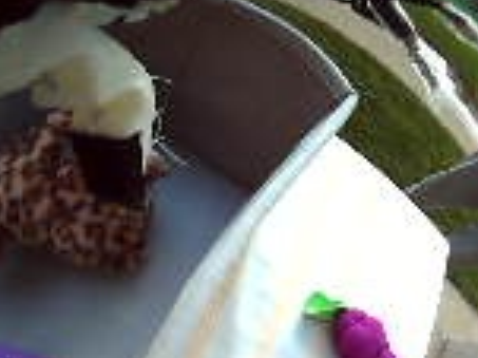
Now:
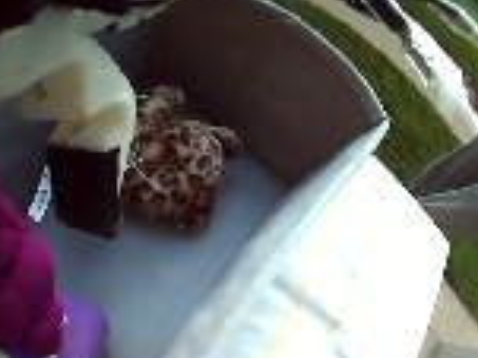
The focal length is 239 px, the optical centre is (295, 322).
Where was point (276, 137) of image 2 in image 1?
[223, 139]
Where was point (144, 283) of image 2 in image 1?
[91, 326]
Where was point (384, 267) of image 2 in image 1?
[375, 278]
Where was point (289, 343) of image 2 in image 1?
out of view
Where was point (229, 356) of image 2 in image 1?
out of view
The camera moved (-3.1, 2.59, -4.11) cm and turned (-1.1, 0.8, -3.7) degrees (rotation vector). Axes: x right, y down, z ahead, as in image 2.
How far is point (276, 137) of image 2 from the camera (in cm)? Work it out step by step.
Same point in image 1: (223, 139)
Lens distortion: too large to triangulate
Estimated depth ≈ 18.8 cm
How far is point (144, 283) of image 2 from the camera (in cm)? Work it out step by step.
Same point in image 1: (91, 326)
Lens distortion: too large to triangulate
Estimated depth ≈ 20.2 cm
